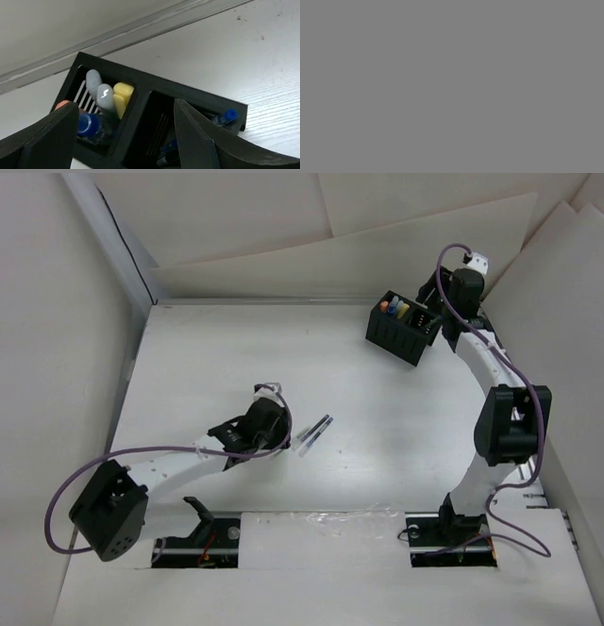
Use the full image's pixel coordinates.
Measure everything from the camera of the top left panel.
(1) Forward gap along the approach axis between gripper tips and the blue-capped pen at (226, 117) in inches? Answer in a sentence.
Solution: The blue-capped pen at (226, 117) is 1.0 in ahead.
(2) Work out how far left or right the yellow marker at (122, 93) is from the claw. Use inches. Tell me briefly.
Solution: 0.3 in left, more or less.
(3) Is the organiser box at (174, 86) less than 5.3 in away from the gripper tips or not?
Solution: yep
(4) For this image, determine the depth of the yellow marker at (122, 93). Use inches. Answer in a sentence.
Solution: Its depth is about 10.3 in.
(5) Left or right of the gripper: the blue-capped pen at (226, 117)? Tell me briefly.
Solution: Right, no doubt.
